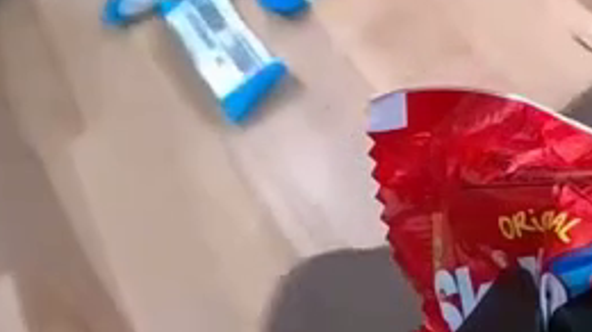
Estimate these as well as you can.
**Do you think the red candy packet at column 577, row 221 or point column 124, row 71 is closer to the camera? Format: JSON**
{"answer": "red candy packet at column 577, row 221"}

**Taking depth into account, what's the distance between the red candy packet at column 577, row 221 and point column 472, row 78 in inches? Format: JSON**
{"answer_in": 8}

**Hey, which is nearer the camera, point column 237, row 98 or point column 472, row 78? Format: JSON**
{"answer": "point column 472, row 78"}

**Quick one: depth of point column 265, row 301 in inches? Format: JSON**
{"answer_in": 11}

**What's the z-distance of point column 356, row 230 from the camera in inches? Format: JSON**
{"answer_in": 11}

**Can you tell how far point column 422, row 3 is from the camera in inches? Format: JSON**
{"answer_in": 13}

